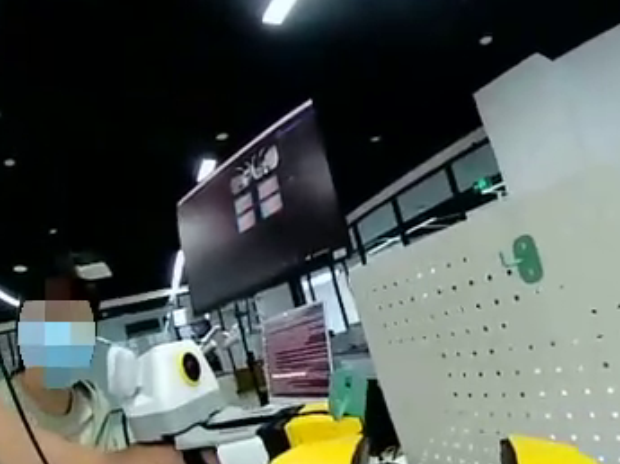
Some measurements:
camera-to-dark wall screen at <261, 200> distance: 889 millimeters
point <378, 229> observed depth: 5168 millimeters
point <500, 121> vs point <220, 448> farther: point <500, 121>
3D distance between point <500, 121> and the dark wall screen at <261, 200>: 2620 millimeters
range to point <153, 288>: 5617 millimeters
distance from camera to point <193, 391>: 263 millimeters
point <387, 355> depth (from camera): 525 millimeters
